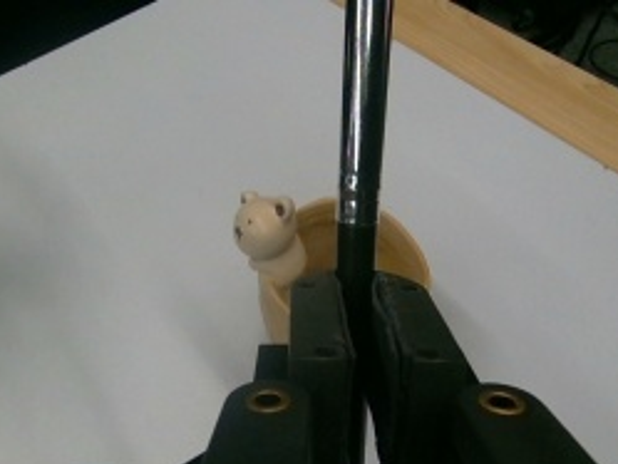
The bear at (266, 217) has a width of 2.6 cm.
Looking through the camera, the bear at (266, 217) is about 21.5 cm away.
